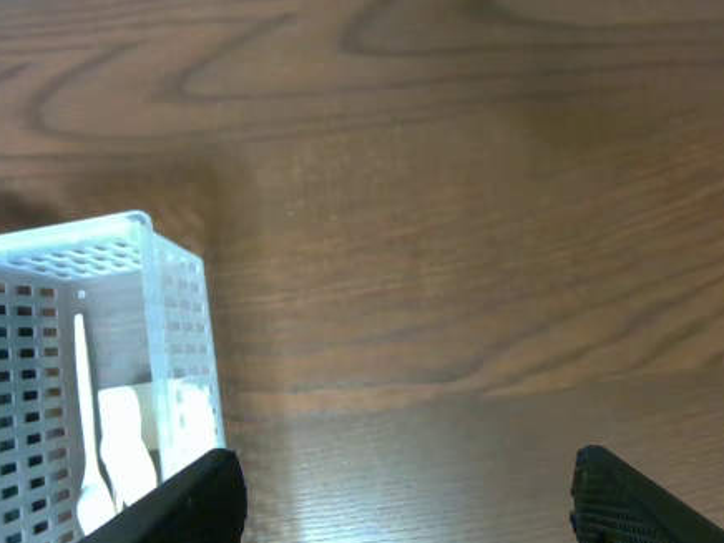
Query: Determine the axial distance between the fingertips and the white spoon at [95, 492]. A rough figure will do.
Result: approximately 19 centimetres
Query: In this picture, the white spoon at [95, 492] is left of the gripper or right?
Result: left
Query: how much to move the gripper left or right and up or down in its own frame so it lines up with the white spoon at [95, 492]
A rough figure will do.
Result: 20 centimetres to the left; 19 centimetres down
